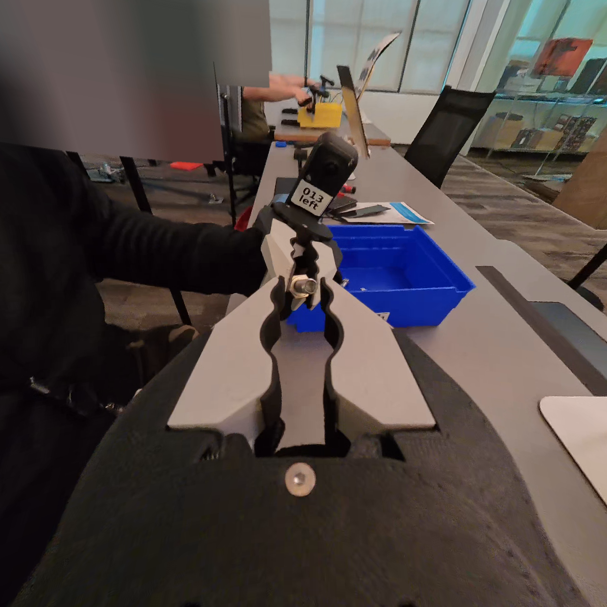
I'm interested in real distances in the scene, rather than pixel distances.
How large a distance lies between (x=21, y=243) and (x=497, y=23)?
5680 millimetres

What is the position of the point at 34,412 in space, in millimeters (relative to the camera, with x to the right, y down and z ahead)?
(-212, 86, 201)

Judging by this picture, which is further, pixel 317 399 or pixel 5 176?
pixel 317 399

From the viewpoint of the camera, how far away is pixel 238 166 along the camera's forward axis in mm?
2015

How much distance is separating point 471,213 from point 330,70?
3.33m

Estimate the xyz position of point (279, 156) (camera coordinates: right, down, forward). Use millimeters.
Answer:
(-122, -763, 1323)

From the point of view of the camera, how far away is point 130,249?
339 mm

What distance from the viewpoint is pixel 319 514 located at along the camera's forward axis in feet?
0.15

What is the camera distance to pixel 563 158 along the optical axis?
4242 millimetres

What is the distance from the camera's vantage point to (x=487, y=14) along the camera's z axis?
3.53m

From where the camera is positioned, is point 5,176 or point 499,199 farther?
point 499,199

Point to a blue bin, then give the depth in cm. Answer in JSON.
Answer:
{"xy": [401, 272], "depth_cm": 58.8}

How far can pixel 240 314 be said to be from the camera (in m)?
0.10

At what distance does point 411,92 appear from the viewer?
4.22 meters

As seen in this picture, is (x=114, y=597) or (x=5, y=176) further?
(x=5, y=176)

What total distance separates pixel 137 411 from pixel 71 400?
0.808ft

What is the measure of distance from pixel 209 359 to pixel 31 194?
0.29 m

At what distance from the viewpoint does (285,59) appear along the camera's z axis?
387.2 cm
